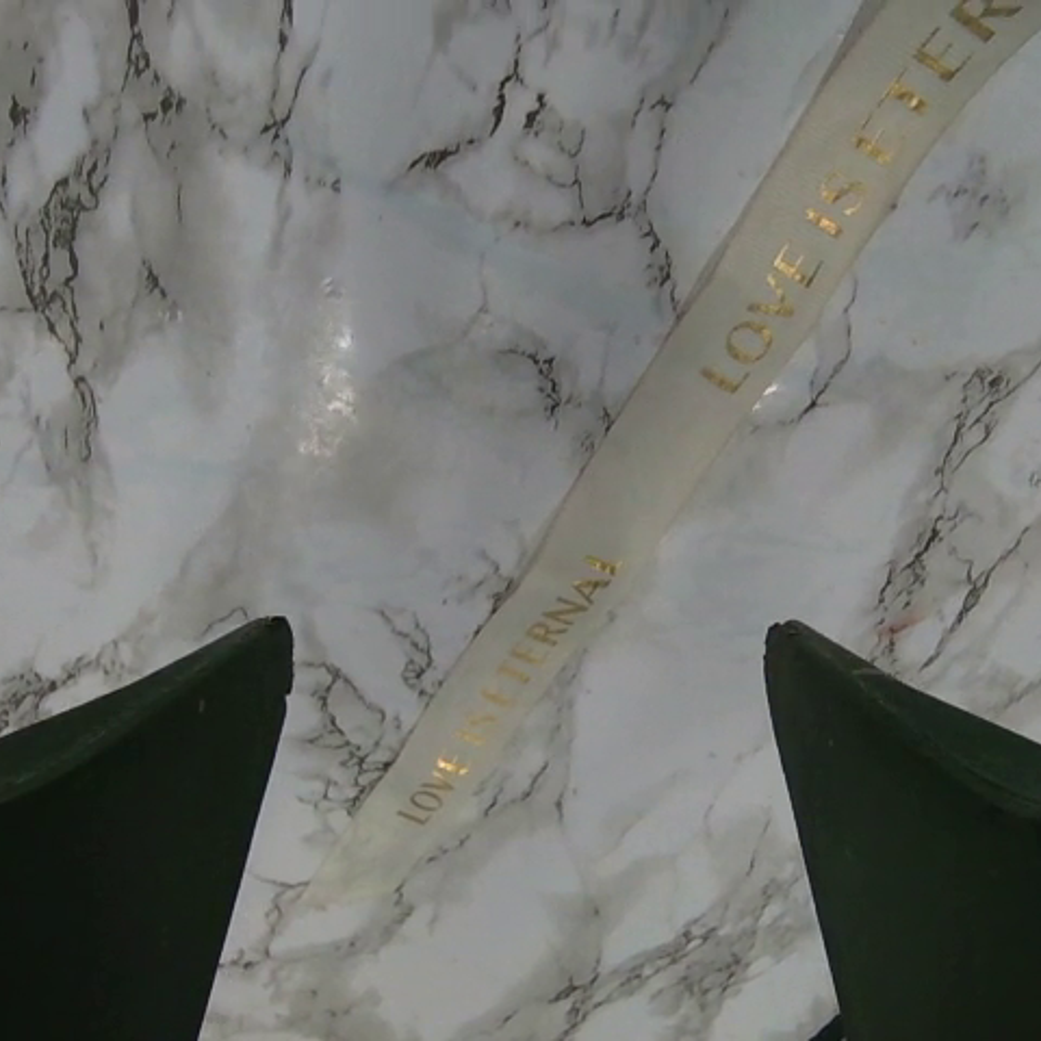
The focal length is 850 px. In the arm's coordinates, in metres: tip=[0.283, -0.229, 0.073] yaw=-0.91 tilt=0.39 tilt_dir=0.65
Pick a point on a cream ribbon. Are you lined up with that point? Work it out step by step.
Cream ribbon: pixel (924, 55)
Spot straight below the gripper: (532, 493)
Error right in the image ≈ 0.073 m
Error up in the image ≈ 0.091 m
Image right, in the arm's axes = (cos(yaw), sin(yaw)) = (cos(-0.91), sin(-0.91)) = (0.614, -0.790)
Image up, in the arm's axes = (-sin(yaw), cos(yaw)) = (0.790, 0.614)
Move = error right * image right + error up * image up = 0.073 * (0.614, -0.790) + 0.091 * (0.790, 0.614) = (0.117, -0.002) m
New position = tip + move = (0.283, -0.229) + (0.117, -0.002) = (0.400, -0.231) m
Length of the move = sqrt(0.117^2 + (-0.002)^2) = 0.117 m
Lined up (within 0.02 m)? 0.117 >= 0.02, so no
